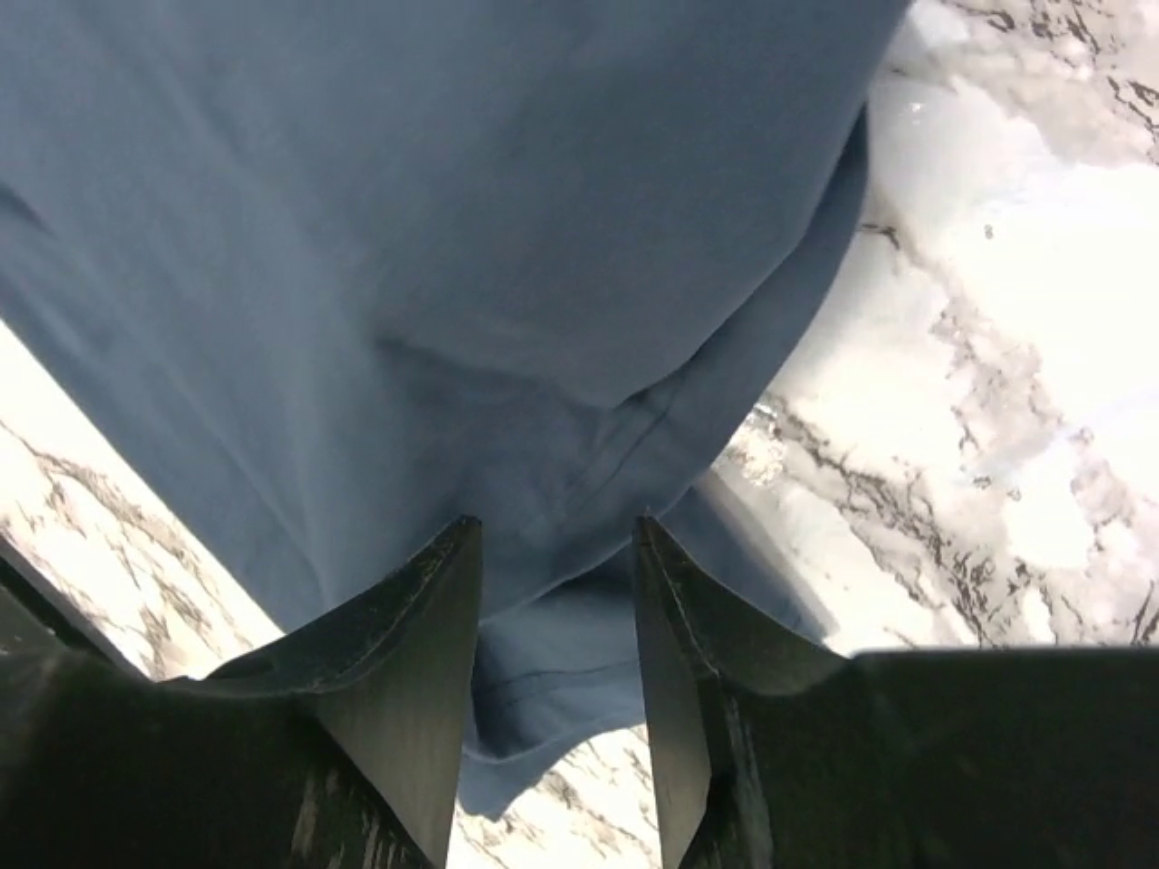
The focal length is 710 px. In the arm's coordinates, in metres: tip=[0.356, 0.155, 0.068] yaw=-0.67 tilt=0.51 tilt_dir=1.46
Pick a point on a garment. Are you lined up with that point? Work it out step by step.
Garment: pixel (375, 270)
Spot straight below the gripper: (588, 476)
Gap right in the image: about -0.028 m
Gap up in the image: about 0.056 m
Image right, in the arm's axes = (cos(yaw), sin(yaw)) = (cos(-0.67), sin(-0.67)) = (0.784, -0.621)
Image up, in the arm's axes = (-sin(yaw), cos(yaw)) = (0.621, 0.784)
Move = gap right * image right + gap up * image up = -0.028 * (0.784, -0.621) + 0.056 * (0.621, 0.784) = (0.013, 0.061) m
Target = tip + move = (0.356, 0.155) + (0.013, 0.061) = (0.369, 0.216) m
Distance to move = sqrt(0.013^2 + 0.061^2) = 0.062 m
Lined up (within 0.02 m)? 0.062 >= 0.02, so no
